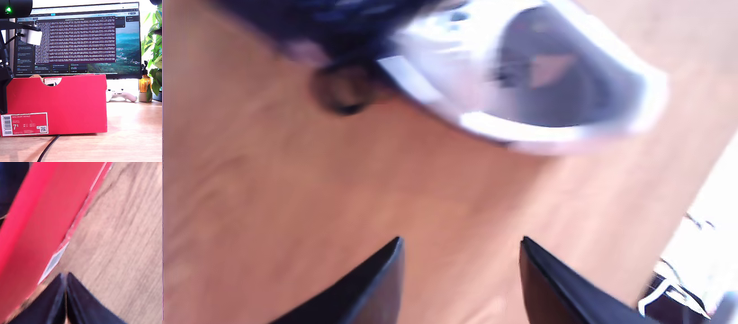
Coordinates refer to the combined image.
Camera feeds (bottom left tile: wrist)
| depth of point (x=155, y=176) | 0.166 meters |
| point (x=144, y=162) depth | 0.166 meters |
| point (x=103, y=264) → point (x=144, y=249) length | 0.029 meters |
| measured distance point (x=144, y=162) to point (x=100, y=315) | 0.111 meters |
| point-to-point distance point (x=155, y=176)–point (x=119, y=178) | 0.022 meters |
